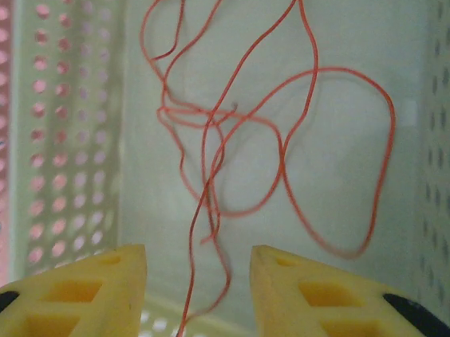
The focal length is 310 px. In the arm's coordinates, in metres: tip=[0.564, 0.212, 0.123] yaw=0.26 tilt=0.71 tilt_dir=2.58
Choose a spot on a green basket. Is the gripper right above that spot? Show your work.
Green basket: pixel (75, 131)
Spot straight below the gripper: (284, 210)
Gap right in the picture ≈ -0.130 m
Gap up in the picture ≈ 0.047 m
Picture right, in the arm's axes = (cos(yaw), sin(yaw)) = (cos(0.26), sin(0.26)) = (0.966, 0.257)
Picture up, in the arm's axes = (-sin(yaw), cos(yaw)) = (-0.257, 0.966)
Move = gap right × picture right + gap up × picture up = -0.130 × (0.966, 0.257) + 0.047 × (-0.257, 0.966) = (-0.138, 0.012) m
Goal = tip + move = (0.564, 0.212) + (-0.138, 0.012) = (0.426, 0.224) m
Length of the move = √((-0.138)² + 0.012²) = 0.139 m
Lined up (within 0.02 m)? 0.139 ≥ 0.02, so no
